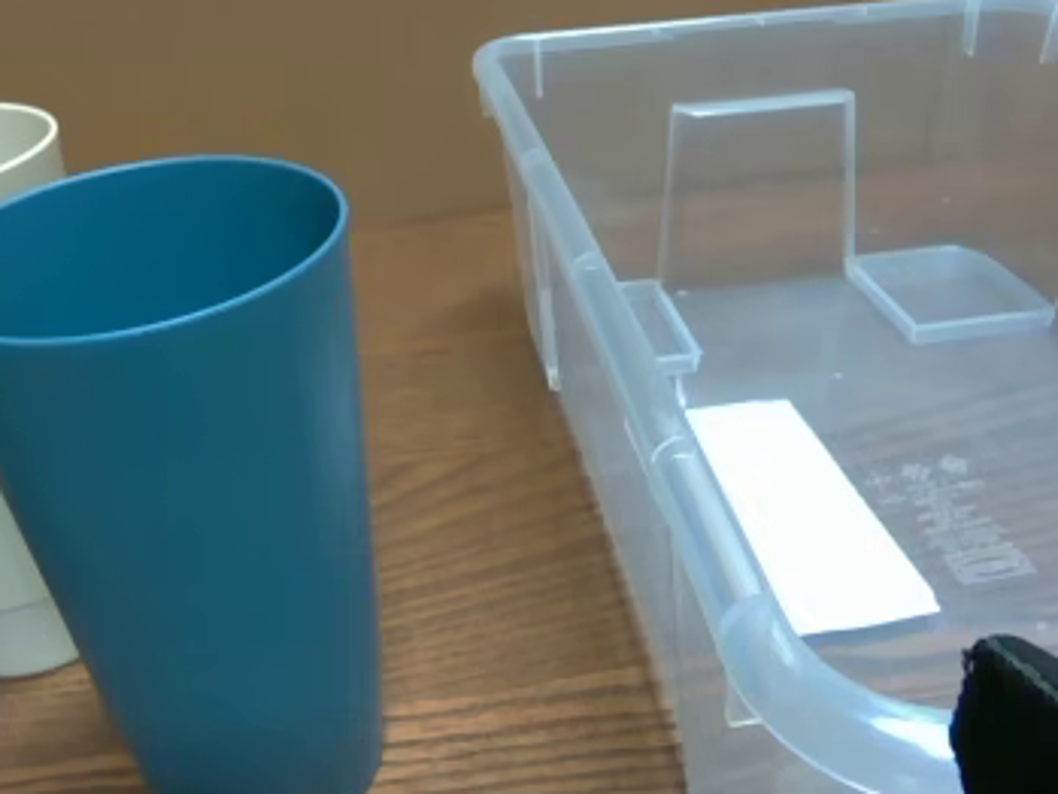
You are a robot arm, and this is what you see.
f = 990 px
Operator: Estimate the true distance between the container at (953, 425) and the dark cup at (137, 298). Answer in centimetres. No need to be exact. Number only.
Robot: 32
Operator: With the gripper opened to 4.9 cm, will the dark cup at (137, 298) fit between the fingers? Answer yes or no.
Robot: no
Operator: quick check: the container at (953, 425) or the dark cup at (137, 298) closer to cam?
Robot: dark cup
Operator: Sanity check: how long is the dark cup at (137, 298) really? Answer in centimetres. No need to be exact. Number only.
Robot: 17
